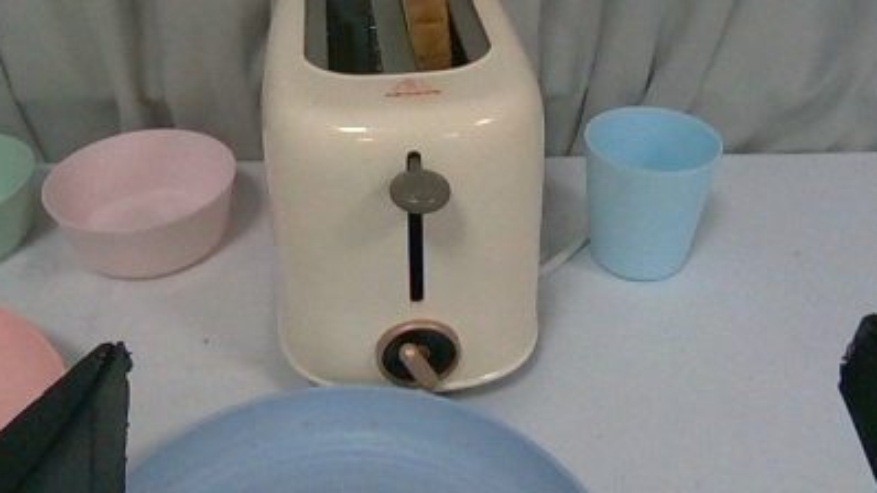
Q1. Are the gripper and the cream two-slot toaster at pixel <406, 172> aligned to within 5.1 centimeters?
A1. No.

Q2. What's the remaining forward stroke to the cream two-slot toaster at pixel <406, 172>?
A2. 23.1 centimeters more.

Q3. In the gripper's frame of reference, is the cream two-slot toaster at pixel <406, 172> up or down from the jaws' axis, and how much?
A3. You'd move 11.8 centimeters down.

